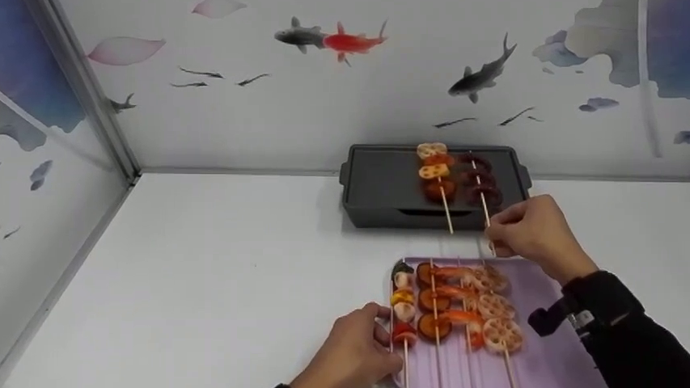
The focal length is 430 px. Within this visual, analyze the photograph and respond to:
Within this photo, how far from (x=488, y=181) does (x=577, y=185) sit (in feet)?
0.911

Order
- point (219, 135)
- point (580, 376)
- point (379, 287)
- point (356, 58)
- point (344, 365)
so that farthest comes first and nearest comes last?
point (219, 135) > point (356, 58) > point (379, 287) > point (580, 376) > point (344, 365)

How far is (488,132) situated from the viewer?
824 millimetres

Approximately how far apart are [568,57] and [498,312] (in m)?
0.449

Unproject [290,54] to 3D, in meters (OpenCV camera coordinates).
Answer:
(-0.096, -0.249, 0.773)

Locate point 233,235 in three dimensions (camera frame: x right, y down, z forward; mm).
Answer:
(-194, 73, 761)

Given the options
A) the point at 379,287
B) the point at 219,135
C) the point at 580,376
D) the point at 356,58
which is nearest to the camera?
the point at 580,376

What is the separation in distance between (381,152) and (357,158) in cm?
5.0

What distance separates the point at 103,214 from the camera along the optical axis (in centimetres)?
88.9

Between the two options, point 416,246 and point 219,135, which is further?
point 219,135

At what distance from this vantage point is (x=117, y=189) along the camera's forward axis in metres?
0.950

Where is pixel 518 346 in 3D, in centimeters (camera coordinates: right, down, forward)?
(23.7, 20.8, 57.4)

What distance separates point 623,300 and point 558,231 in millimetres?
105

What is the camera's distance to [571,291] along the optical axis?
47.9 cm

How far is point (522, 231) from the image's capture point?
542 mm

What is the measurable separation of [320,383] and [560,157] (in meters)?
0.661

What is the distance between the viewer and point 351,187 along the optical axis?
2.457ft

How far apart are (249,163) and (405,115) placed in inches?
13.41

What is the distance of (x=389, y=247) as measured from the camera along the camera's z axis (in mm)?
731

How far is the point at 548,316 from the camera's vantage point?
50.9cm

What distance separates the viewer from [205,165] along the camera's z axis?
93.1cm

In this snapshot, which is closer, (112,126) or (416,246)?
(416,246)

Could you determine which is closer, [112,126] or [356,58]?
[356,58]
